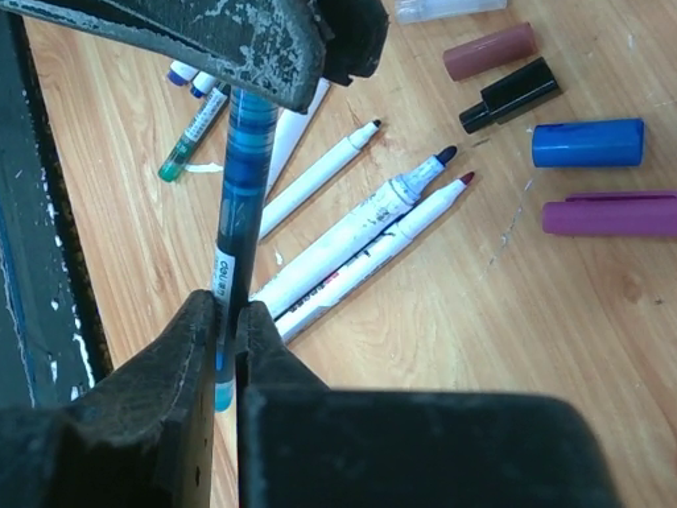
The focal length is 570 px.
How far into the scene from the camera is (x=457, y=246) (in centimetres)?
22.8

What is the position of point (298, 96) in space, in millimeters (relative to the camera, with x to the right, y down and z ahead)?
(-7, -26, 92)

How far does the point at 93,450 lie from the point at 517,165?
203 millimetres

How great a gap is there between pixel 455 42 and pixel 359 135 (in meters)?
0.051

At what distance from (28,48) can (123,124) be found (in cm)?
14.3

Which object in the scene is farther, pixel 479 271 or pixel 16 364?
pixel 16 364

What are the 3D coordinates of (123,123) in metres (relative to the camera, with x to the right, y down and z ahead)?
(-0.130, -0.079, 0.327)

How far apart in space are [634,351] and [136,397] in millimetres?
174

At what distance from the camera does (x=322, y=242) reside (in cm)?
24.3

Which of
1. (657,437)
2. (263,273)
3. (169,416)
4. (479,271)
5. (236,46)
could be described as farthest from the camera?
(263,273)

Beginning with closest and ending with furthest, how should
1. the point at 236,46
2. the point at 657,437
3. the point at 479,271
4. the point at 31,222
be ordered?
the point at 236,46 < the point at 657,437 < the point at 479,271 < the point at 31,222

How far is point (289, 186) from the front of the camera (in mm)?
258

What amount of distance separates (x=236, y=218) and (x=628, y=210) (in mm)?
133

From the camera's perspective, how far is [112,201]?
0.330m

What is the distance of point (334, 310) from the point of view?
0.834ft

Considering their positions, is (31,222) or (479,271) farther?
(31,222)

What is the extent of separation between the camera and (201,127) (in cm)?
28.5

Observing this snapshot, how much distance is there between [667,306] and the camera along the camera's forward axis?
7.72 inches

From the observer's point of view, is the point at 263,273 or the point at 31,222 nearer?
the point at 263,273

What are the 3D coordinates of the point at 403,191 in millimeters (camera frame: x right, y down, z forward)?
(24, -24, 226)

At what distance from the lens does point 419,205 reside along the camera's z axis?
22.9cm

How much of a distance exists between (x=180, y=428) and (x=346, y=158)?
7.57 inches

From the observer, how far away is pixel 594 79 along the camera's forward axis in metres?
0.207
